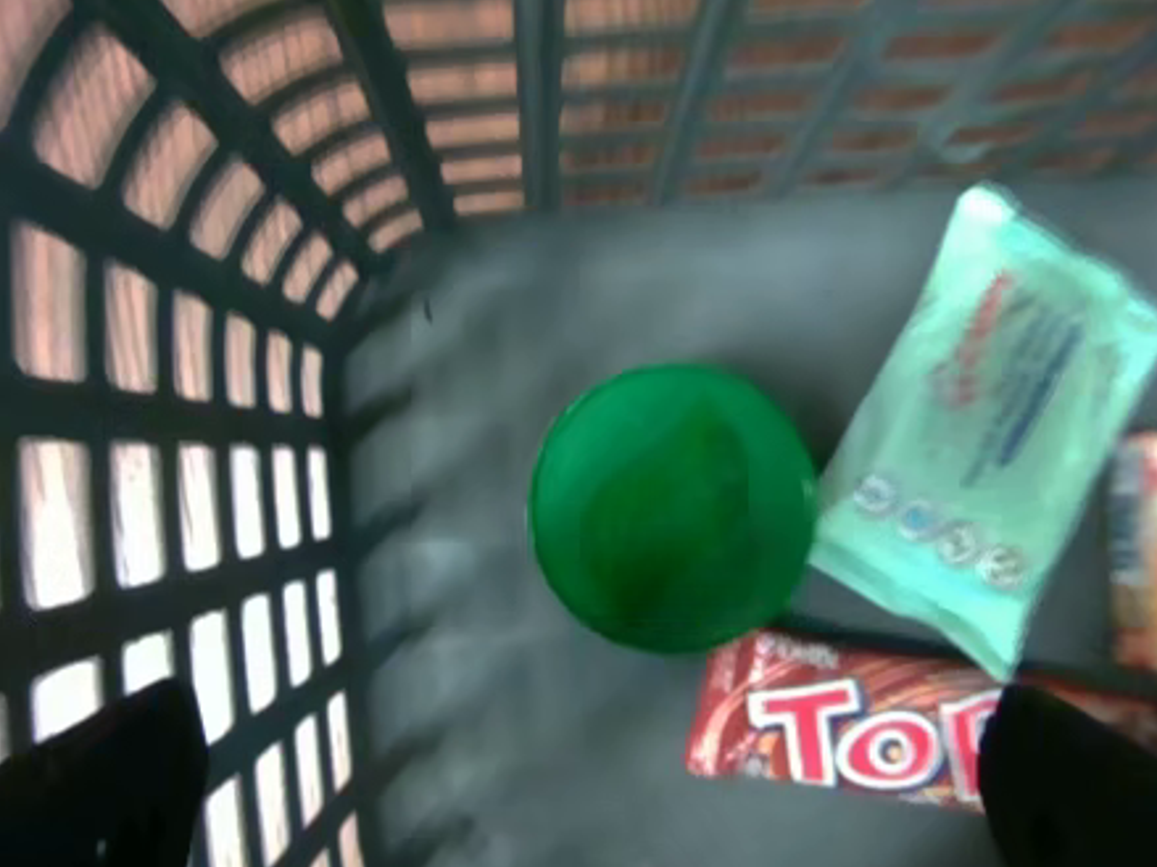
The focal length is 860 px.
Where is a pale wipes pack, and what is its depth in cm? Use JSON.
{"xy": [997, 428], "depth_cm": 25.9}
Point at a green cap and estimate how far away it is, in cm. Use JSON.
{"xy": [676, 504], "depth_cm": 19.0}
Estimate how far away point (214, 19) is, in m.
0.143
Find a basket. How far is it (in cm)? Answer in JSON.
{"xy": [133, 349], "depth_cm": 15.7}
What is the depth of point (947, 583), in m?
0.257
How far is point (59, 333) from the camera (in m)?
0.136
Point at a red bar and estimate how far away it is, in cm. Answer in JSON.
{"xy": [926, 726], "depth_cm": 25.6}
